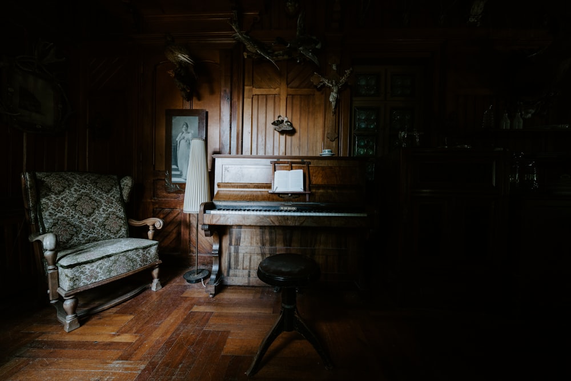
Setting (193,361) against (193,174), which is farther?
(193,174)

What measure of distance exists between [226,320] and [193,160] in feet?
5.45

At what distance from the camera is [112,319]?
198cm

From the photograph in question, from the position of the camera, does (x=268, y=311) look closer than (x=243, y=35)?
Yes

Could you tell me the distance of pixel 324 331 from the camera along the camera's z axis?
73.9 inches

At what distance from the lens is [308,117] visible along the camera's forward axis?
10.2 ft

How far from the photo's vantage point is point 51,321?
1954 millimetres

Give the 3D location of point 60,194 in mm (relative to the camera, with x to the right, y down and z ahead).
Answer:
(-2262, 40, 2303)

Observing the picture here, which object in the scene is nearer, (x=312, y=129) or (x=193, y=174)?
(x=193, y=174)

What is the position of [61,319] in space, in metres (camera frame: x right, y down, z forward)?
(-1.83, 1.06, 1.87)

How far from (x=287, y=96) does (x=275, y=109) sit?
0.23 m

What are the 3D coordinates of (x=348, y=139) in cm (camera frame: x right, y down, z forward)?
(84, -69, 306)

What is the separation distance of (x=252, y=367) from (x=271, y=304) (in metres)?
0.83

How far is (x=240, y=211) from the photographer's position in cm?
226

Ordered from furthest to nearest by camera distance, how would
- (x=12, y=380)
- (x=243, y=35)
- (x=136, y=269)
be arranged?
(x=243, y=35), (x=136, y=269), (x=12, y=380)

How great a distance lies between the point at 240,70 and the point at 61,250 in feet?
9.20

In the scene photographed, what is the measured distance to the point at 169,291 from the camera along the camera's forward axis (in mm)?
2494

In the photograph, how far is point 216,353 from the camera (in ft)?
5.28

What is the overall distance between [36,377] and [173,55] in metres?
3.18

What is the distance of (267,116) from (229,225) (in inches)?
61.4

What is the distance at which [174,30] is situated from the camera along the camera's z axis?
3.18 metres

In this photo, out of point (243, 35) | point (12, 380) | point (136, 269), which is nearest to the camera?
point (12, 380)

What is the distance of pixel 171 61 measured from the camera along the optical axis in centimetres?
296
